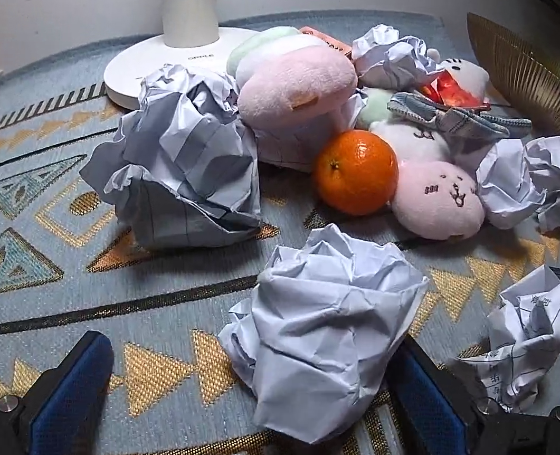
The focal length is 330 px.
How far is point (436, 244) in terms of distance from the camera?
0.501 feet

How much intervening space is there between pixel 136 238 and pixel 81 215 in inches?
2.11

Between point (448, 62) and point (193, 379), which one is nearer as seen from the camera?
point (193, 379)

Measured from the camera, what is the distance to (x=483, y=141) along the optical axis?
13.8 cm

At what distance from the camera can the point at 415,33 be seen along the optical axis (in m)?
0.353

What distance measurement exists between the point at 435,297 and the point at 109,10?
1.225 feet

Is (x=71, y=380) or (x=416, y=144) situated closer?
(x=71, y=380)

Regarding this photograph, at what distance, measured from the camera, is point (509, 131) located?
13.3 centimetres

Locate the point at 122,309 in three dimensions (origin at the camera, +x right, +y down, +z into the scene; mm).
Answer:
(-63, 33, 117)

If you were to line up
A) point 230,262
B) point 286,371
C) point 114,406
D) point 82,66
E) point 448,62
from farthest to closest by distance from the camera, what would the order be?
1. point 82,66
2. point 448,62
3. point 230,262
4. point 114,406
5. point 286,371

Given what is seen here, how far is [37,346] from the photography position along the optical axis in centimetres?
10.0

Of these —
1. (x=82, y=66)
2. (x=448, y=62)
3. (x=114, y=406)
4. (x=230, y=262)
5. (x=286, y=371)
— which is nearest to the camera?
(x=286, y=371)

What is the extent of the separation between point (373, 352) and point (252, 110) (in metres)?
0.104

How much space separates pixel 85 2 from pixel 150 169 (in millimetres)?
277

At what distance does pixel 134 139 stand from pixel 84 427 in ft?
0.362

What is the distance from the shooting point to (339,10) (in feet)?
1.075

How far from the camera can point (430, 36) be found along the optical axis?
358 mm

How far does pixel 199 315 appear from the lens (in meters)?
0.120

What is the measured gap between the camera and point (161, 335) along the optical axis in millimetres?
112

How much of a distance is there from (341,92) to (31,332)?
0.552ft

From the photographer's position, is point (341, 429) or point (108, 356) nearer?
point (341, 429)

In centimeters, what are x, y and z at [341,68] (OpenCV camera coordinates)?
(2.7, -6.7, 12.5)

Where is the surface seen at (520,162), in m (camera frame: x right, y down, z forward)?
(0.121, -0.033, 0.127)
